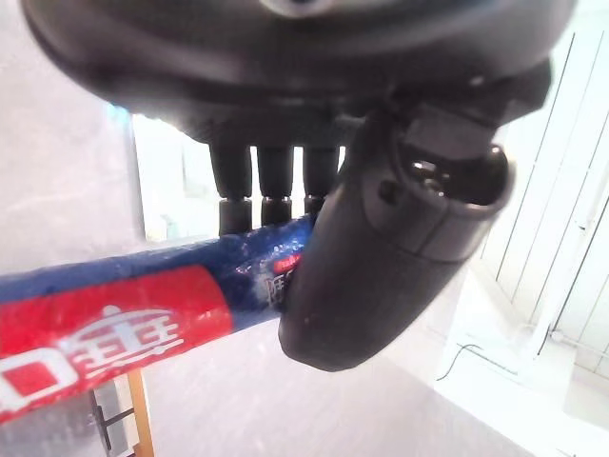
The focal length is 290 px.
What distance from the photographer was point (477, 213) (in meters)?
0.05

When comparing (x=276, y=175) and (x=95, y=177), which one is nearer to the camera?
(x=276, y=175)

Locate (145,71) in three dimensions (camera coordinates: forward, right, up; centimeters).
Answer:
(5.8, -3.2, 3.4)

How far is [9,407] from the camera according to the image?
60 millimetres

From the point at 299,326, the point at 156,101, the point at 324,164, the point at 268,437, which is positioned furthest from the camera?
the point at 268,437

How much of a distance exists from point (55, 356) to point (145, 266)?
27mm

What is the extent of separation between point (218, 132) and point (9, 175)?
1.281ft

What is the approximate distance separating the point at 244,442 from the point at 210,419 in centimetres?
11.7

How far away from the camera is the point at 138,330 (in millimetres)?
72

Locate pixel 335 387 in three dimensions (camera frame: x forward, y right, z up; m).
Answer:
(0.725, 0.075, -0.373)

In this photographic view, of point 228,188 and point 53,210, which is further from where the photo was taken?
point 53,210

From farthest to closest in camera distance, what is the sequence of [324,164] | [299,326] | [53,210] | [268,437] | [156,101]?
[268,437] > [53,210] > [324,164] > [299,326] > [156,101]

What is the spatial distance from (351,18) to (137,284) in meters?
0.08

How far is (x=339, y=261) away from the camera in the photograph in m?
0.07

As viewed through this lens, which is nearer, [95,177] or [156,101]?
[156,101]

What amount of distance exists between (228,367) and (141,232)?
0.27 m

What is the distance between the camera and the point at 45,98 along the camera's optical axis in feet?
1.03

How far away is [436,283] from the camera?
0.06 m

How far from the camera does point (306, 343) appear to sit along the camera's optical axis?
0.09m

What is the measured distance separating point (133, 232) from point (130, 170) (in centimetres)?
8.7

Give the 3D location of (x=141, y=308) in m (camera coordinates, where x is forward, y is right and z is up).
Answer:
(0.074, -0.042, -0.018)

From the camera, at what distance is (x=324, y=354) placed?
0.277 feet

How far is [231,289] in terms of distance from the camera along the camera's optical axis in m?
0.09
